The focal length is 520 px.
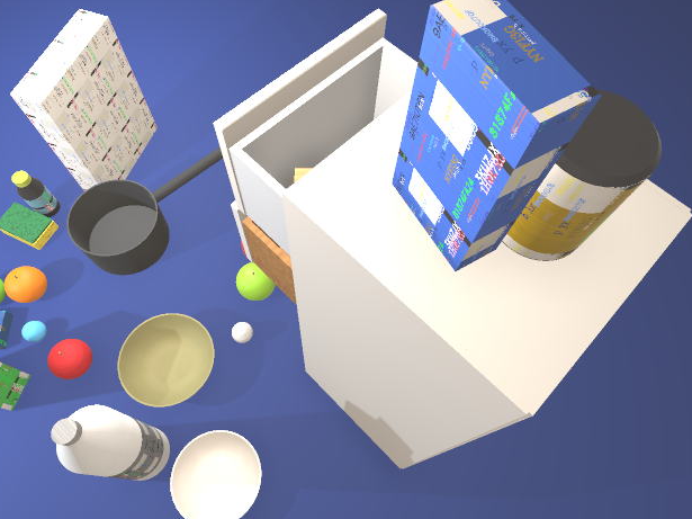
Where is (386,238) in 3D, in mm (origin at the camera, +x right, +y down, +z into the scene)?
(31, -16, 398)

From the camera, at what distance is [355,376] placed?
2.214 feet

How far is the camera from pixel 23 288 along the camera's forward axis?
96.3cm

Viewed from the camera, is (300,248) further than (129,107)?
No

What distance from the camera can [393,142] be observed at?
437 millimetres

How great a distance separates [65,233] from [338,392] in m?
0.672

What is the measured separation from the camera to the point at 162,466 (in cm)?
88.9

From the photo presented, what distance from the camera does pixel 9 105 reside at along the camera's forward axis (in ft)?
3.983

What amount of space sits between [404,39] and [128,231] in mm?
845

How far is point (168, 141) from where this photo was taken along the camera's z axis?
1.188m

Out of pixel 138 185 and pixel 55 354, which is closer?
pixel 55 354

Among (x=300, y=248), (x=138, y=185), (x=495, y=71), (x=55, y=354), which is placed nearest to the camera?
(x=495, y=71)

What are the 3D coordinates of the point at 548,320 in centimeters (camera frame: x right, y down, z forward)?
(14.6, 4.4, 37.5)

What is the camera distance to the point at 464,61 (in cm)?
26.4

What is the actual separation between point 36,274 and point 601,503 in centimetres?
110.8

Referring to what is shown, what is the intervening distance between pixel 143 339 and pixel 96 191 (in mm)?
316

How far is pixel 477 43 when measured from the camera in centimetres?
25.6
